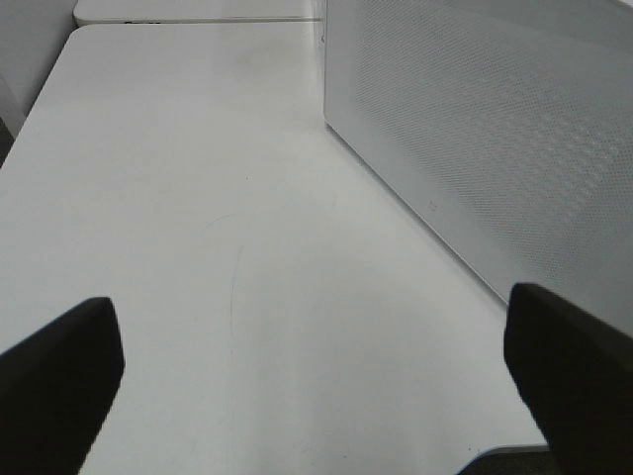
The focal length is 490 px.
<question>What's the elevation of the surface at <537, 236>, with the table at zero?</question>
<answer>It's 9.1 cm up.</answer>
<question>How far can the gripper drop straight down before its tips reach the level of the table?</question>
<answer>The tips are 24.6 cm up.</answer>
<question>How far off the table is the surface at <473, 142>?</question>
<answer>It's 12.0 cm up.</answer>
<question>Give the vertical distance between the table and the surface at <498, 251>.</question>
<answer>It's 4.5 cm up.</answer>
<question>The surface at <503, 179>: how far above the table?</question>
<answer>Its height is 11.0 cm.</answer>
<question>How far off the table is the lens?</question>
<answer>The camera is at 35.9 cm.</answer>
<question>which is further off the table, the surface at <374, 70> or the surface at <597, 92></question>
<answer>The surface at <597, 92> is higher.</answer>
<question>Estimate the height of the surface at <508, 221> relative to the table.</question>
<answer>Its height is 8.2 cm.</answer>
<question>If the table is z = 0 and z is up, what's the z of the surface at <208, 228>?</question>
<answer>Its height is 0.0 cm.</answer>
